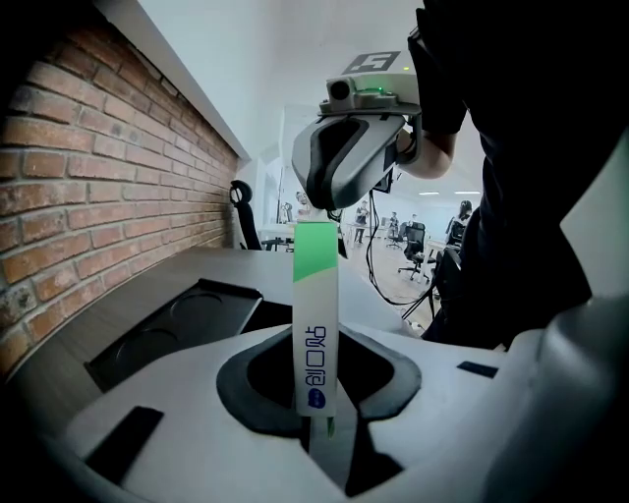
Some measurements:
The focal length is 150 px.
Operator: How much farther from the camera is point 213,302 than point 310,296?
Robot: 13.3 cm
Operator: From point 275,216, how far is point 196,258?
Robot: 239.1 cm
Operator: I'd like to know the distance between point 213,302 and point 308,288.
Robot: 22.4 cm
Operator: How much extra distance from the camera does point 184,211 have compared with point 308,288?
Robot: 47.5 cm
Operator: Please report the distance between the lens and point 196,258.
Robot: 52.6 cm
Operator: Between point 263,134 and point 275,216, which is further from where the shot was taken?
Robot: point 275,216
